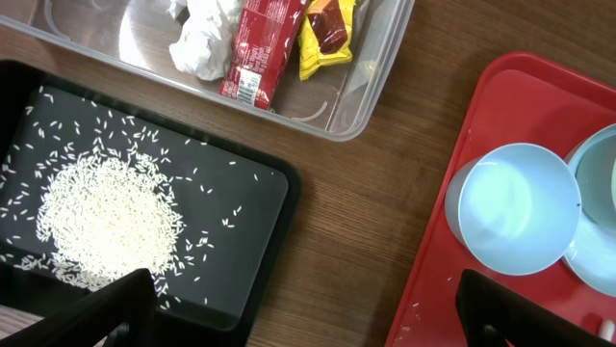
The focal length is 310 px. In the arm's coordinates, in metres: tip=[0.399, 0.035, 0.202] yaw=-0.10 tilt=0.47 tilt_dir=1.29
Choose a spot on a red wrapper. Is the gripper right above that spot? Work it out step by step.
Red wrapper: at (270, 20)
Where the gripper would land: (287, 210)
Gap right in the image ≈ -0.017 m
Gap up in the image ≈ 0.157 m
Image right, in the arm's axes = (cos(yaw), sin(yaw)) = (cos(-0.10), sin(-0.10)) = (0.995, -0.100)
Image up, in the arm's axes = (-sin(yaw), cos(yaw)) = (0.100, 0.995)
Move = gap right · image right + gap up · image up = -0.017 · (0.995, -0.100) + 0.157 · (0.100, 0.995) = (-0.001, 0.158) m
New position = tip + move = (0.399, 0.035) + (-0.001, 0.158) = (0.398, 0.193) m
Distance to move = √((-0.001)² + 0.158²) = 0.158 m
Lined up (within 0.02 m)? 0.158 ≥ 0.02, so no
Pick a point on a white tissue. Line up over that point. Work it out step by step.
White tissue: at (199, 52)
Where the gripper would land: (287, 210)
Gap right in the image ≈ -0.070 m
Gap up in the image ≈ 0.126 m
Image right, in the arm's axes = (cos(yaw), sin(yaw)) = (cos(-0.10), sin(-0.10)) = (0.995, -0.100)
Image up, in the arm's axes = (-sin(yaw), cos(yaw)) = (0.100, 0.995)
Move = gap right · image right + gap up · image up = -0.070 · (0.995, -0.100) + 0.126 · (0.100, 0.995) = (-0.057, 0.132) m
New position = tip + move = (0.399, 0.035) + (-0.057, 0.132) = (0.342, 0.167) m
Distance to move = √((-0.057)² + 0.132²) = 0.144 m
Lined up to begin with (within 0.02 m)? 0.144 ≥ 0.02, so no
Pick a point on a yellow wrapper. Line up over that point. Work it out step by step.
Yellow wrapper: at (328, 22)
Where the gripper would land: (287, 210)
Gap right in the image ≈ 0.031 m
Gap up in the image ≈ 0.160 m
Image right, in the arm's axes = (cos(yaw), sin(yaw)) = (cos(-0.10), sin(-0.10)) = (0.995, -0.100)
Image up, in the arm's axes = (-sin(yaw), cos(yaw)) = (0.100, 0.995)
Move = gap right · image right + gap up · image up = 0.031 · (0.995, -0.100) + 0.160 · (0.100, 0.995) = (0.047, 0.156) m
New position = tip + move = (0.399, 0.035) + (0.047, 0.156) = (0.446, 0.191) m
Distance to move = √(0.047² + 0.156²) = 0.163 m
Lined up to begin with (within 0.02 m)? 0.163 ≥ 0.02, so no
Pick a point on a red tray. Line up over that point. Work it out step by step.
Red tray: at (540, 105)
Where the gripper would land: (287, 210)
Gap right in the image ≈ 0.265 m
Gap up in the image ≈ 0.110 m
Image right, in the arm's axes = (cos(yaw), sin(yaw)) = (cos(-0.10), sin(-0.10)) = (0.995, -0.100)
Image up, in the arm's axes = (-sin(yaw), cos(yaw)) = (0.100, 0.995)
Move = gap right · image right + gap up · image up = 0.265 · (0.995, -0.100) + 0.110 · (0.100, 0.995) = (0.275, 0.083) m
New position = tip + move = (0.399, 0.035) + (0.275, 0.083) = (0.674, 0.118) m
Distance to move = √(0.275² + 0.083²) = 0.287 m
Lined up to begin with (within 0.02 m)? 0.287 ≥ 0.02, so no
